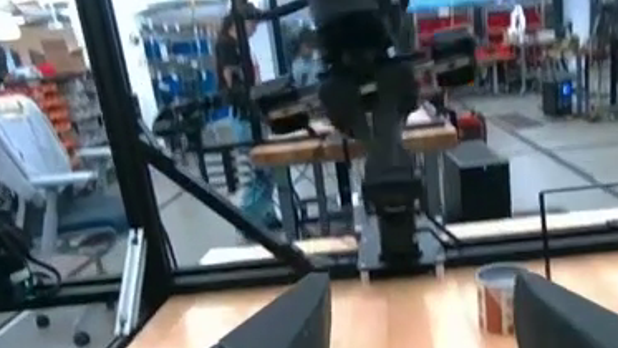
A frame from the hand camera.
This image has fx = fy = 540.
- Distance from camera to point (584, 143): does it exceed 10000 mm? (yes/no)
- no
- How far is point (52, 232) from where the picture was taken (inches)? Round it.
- 94 in
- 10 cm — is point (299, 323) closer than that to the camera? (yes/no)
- yes
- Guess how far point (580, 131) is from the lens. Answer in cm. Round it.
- 452 cm
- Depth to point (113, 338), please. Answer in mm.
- 707 mm
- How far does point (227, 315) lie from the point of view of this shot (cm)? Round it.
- 72 cm
